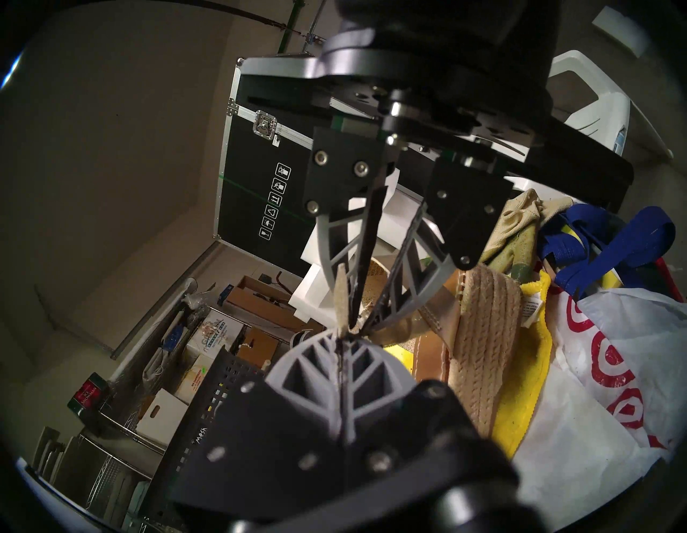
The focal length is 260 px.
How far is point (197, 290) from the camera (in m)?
2.779
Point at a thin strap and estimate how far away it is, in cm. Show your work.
Pixel: (340, 293)
Edge pixels: (339, 265), (342, 337)
Size in the image = √((342 − 339)² + (337 − 265)²) = 72 px
Real size ≈ 3.4 cm
Distance = focal length × real size ÷ size in the image = 260 × 3.4 ÷ 72 = 12.3 cm
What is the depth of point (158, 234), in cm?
301.7
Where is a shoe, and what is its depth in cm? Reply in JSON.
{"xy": [482, 335], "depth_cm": 17.7}
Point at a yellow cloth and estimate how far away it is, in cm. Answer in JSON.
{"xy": [527, 372], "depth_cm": 17.9}
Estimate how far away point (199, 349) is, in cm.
203.7
